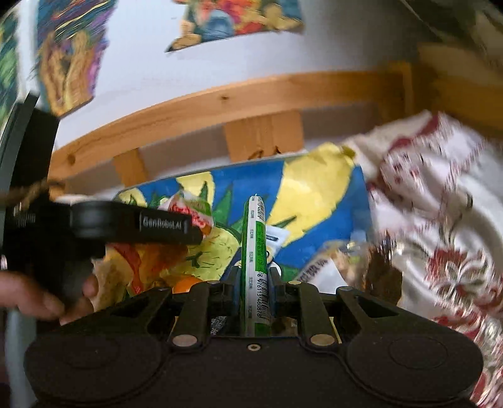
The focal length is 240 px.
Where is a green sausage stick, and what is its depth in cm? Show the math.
Location: (255, 264)
Endpoints: (241, 266), (267, 266)
Size in pixels = 267 - 241 = 26 px
Real size ≈ 1.5 cm
Distance from the camera = focal length · real size / size in pixels = 240 · 1.5 / 26 = 13.8 cm
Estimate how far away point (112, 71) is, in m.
0.302
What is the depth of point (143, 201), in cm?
33.7
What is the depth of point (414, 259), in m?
0.161
